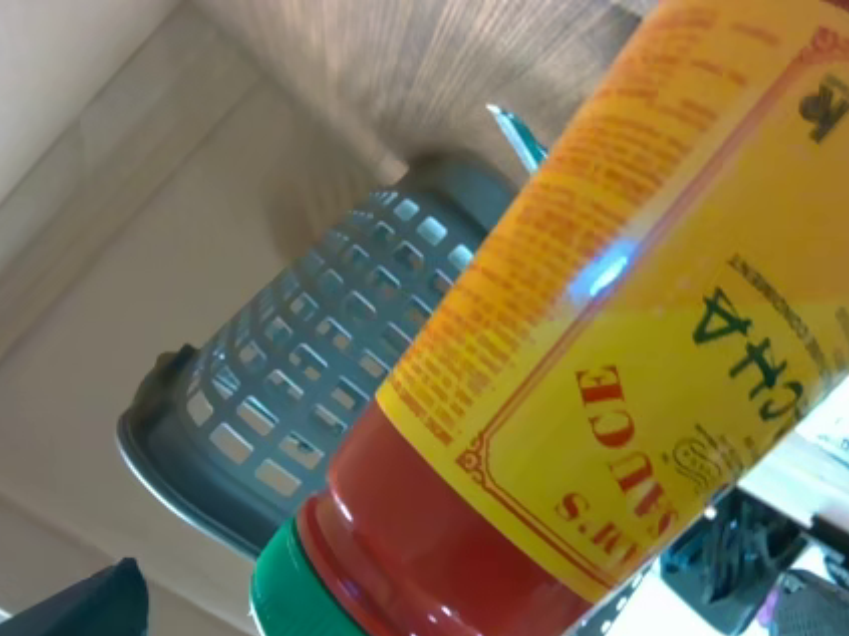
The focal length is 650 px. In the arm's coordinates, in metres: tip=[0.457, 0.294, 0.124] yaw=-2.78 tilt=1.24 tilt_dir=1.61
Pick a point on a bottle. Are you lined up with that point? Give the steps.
Bottle: at (480, 550)
Where the gripper would land if it went straight down: (457, 598)
Gap right in the picture ≈ -0.004 m
Gap up in the picture ≈ 0.005 m
Picture right, in the arm's axes = (cos(yaw), sin(yaw)) = (cos(-2.78), sin(-2.78)) = (-0.935, -0.354)
Picture up, in the arm's axes = (-sin(yaw), cos(yaw)) = (0.354, -0.935)
Move = gap right × picture right + gap up × picture up = -0.004 × (-0.935, -0.354) + 0.005 × (0.354, -0.935) = (0.006, -0.003) m
Goal = tip + move = (0.457, 0.294) + (0.006, -0.003) = (0.463, 0.291) m
Distance to move = √(0.006² + (-0.003)²) = 0.007 m
Lined up (within 0.02 m)? 0.007 < 0.02, so yes
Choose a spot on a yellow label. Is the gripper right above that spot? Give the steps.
Yellow label: at (757, 201)
Where the gripper would land if it went straight down: (457, 598)
Gap right in the picture ≈ -0.009 m (measured parallel to the ground, though from here the point appears right of the landing spot)
Gap up in the picture ≈ 0.013 m
Picture right, in the arm's axes = (cos(yaw), sin(yaw)) = (cos(-2.78), sin(-2.78)) = (-0.935, -0.354)
Picture up, in the arm's axes = (-sin(yaw), cos(yaw)) = (0.354, -0.935)
Move = gap right × picture right + gap up × picture up = -0.009 × (-0.935, -0.354) + 0.013 × (0.354, -0.935) = (0.013, -0.009) m
Goal = tip + move = (0.457, 0.294) + (0.013, -0.009) = (0.470, 0.285) m
Distance to move = √(0.013² + (-0.009)²) = 0.016 m
Lined up (within 0.02 m)? 0.016 < 0.02, so yes
